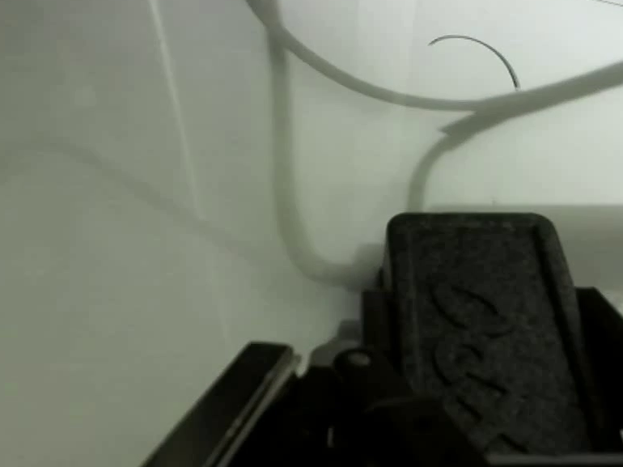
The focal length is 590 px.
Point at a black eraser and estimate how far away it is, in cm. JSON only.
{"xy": [489, 340], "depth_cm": 14.1}
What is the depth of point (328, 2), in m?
0.37
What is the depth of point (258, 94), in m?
0.31
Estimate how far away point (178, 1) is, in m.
0.36
